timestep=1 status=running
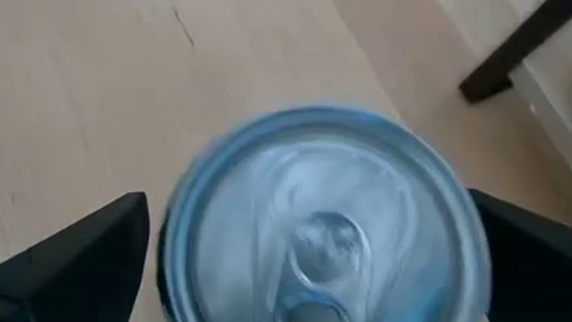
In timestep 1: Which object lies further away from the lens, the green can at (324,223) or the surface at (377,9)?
Comparing how far the green can at (324,223) and the surface at (377,9) are from the camera, the farther is the surface at (377,9).
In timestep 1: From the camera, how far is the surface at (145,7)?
The camera sees the surface at (145,7) at a depth of 21.9 cm.
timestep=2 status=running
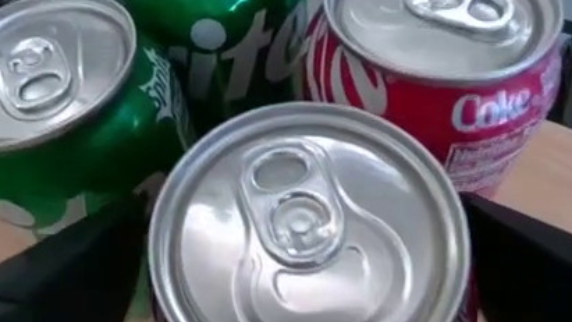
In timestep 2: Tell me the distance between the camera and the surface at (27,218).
The estimated depth of the surface at (27,218) from the camera is 10.9 cm.
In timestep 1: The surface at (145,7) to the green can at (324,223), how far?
The segment joining the surface at (145,7) and the green can at (324,223) has a length of 18.1 cm.
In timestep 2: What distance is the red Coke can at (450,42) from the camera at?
The red Coke can at (450,42) lies at roughly 10.1 cm from the camera.
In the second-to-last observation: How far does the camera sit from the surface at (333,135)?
The camera is separated from the surface at (333,135) by 8.5 cm.
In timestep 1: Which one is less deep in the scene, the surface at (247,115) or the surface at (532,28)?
Of the surface at (532,28) and the surface at (247,115), the one nearer the lens is the surface at (532,28).
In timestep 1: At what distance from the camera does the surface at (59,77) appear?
Measured from the camera, the surface at (59,77) is 20.7 cm away.
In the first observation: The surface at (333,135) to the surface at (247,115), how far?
The surface at (247,115) lies at a distance from the surface at (333,135) of about 12.7 cm.
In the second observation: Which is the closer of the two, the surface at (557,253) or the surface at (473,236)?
Checking the surface at (557,253) against the surface at (473,236), the one with less depth is the surface at (557,253).
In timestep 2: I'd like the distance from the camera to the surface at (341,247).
The surface at (341,247) lies at roughly 7.6 cm from the camera.
